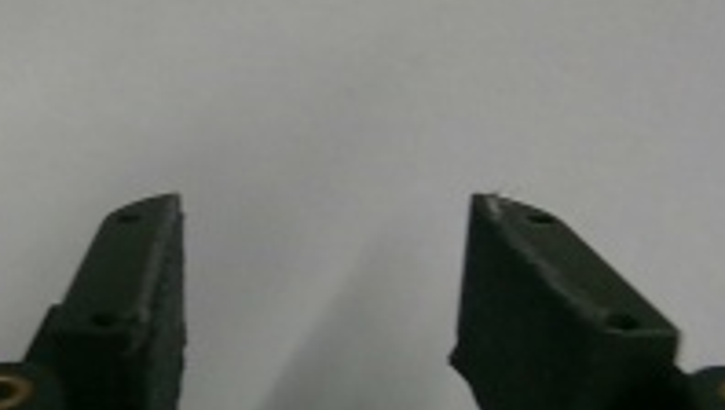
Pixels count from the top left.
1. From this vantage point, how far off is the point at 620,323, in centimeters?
7.8 centimeters.
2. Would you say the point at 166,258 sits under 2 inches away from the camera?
No.
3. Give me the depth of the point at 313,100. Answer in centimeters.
17.1 centimeters.
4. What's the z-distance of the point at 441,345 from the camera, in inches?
5.8 inches.
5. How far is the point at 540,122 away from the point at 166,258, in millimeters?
110 millimeters.
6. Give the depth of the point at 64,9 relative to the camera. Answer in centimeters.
17.4 centimeters.
